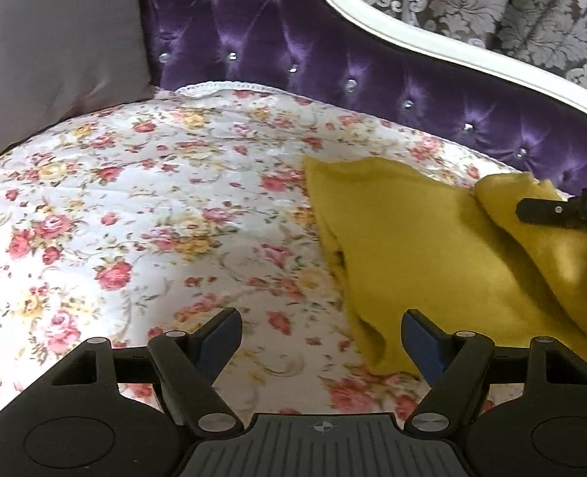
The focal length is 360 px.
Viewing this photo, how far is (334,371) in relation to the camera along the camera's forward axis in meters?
0.19

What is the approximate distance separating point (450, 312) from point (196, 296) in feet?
0.55

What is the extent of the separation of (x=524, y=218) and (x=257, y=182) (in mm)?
228

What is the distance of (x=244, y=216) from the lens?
28.7 centimetres

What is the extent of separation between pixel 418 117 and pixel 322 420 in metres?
0.53

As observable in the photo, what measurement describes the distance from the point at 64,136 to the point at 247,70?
1.024ft

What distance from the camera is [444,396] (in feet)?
0.22

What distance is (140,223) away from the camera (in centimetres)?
25.3

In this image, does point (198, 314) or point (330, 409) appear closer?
point (330, 409)

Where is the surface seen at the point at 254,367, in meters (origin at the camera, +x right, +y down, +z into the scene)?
(-0.020, 0.065, 0.175)

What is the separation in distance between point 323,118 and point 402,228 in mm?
234

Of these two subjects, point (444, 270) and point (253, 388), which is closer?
point (253, 388)

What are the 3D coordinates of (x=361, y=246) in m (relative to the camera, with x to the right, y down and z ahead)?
(0.050, 0.006, 0.266)

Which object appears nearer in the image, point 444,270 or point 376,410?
point 376,410

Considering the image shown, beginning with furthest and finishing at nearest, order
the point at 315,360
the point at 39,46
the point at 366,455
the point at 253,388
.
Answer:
the point at 39,46 → the point at 315,360 → the point at 253,388 → the point at 366,455

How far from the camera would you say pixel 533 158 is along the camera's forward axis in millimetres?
471

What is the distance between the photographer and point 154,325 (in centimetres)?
19.5

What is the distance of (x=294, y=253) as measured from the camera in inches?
10.27

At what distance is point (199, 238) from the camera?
252 millimetres

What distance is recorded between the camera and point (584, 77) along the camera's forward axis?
413 mm

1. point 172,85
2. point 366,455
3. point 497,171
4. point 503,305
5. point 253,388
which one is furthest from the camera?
point 172,85

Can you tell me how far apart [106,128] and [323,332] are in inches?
12.14

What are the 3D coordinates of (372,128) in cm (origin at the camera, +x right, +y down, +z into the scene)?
(10.5, -14.8, 46.5)
